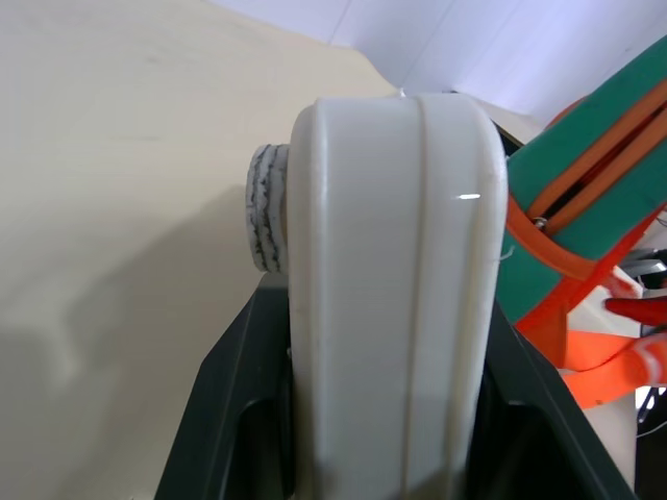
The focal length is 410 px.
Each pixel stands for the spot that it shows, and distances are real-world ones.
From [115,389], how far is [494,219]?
13.9 cm

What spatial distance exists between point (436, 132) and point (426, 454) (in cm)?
4.7

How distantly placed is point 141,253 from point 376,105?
0.158m

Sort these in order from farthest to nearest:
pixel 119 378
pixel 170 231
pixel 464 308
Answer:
pixel 170 231
pixel 119 378
pixel 464 308

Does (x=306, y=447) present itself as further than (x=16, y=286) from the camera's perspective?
No

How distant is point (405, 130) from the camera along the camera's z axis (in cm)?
6.0

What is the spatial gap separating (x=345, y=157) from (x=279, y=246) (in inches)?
0.74

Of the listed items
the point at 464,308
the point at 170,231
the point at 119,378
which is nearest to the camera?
the point at 464,308

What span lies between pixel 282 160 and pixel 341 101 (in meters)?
0.014

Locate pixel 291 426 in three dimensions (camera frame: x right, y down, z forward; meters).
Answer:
(-0.006, 0.027, 0.062)

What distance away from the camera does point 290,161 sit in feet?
0.202

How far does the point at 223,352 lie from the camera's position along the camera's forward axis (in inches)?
2.55

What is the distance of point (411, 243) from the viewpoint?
0.058 meters

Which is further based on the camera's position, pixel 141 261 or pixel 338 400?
pixel 141 261

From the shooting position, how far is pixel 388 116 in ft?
0.203

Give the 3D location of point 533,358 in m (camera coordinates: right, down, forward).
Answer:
(0.030, 0.016, 0.062)

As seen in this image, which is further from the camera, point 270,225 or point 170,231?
point 170,231

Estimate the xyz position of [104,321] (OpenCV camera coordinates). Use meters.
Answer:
(-0.088, 0.027, 0.157)

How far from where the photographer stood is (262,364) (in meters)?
0.062

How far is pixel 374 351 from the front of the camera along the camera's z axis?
5.9cm

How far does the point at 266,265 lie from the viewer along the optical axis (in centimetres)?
7.1

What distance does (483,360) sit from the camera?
0.197 feet
